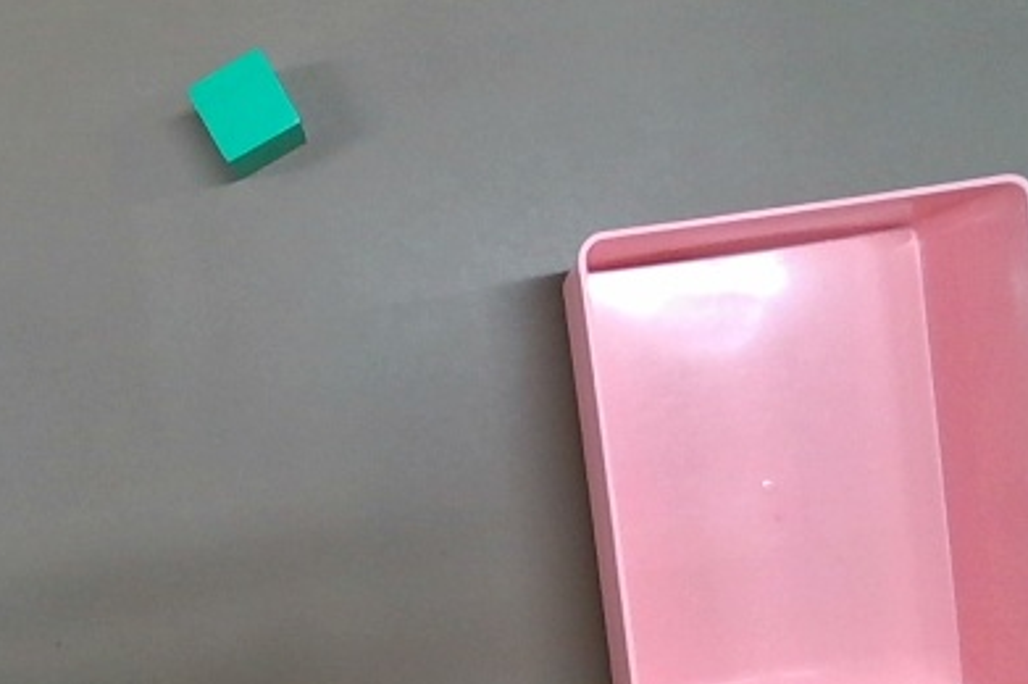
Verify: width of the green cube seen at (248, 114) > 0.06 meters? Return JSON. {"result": false}
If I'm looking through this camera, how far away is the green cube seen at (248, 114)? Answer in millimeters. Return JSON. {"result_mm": 577}
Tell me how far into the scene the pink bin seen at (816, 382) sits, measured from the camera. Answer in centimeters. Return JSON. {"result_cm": 63.0}
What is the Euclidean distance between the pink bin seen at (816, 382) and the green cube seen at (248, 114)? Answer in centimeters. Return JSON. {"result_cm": 38.1}
